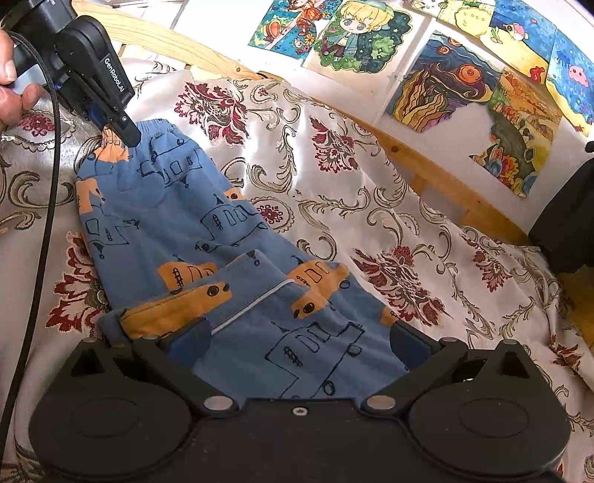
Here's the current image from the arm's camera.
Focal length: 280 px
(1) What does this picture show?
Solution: It shows patterned blue trousers on a shiny floral bedspread, seen from above a black gripper, with colourful artwork on the wall behind.
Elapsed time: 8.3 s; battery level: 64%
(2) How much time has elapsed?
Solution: The elapsed time is 8.3 s.
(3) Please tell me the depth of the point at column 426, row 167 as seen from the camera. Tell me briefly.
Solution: Close to 709 mm.
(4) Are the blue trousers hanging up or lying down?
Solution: Lying down
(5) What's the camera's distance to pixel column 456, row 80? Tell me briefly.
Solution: 641 mm from the camera.
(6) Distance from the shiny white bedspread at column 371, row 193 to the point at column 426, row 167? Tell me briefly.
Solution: That's roughly 371 mm.
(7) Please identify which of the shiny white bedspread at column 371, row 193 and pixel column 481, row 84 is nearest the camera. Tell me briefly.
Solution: The shiny white bedspread at column 371, row 193, it seems.
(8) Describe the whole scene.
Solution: A pair of blue trousers printed with orange and dark outlined vehicles lies on a shiny, pale bedspread with red floral patterns. Black gripper parts fill the bottom of the view, and a hand holds another black device at the upper left. Colourful drawings hang on the white wall behind a wooden rail.
